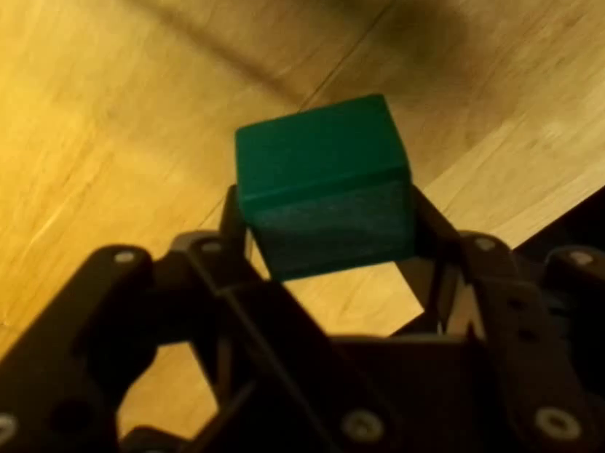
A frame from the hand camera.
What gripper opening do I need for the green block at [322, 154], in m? 0.044 meters
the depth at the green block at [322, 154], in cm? 14.4 centimeters
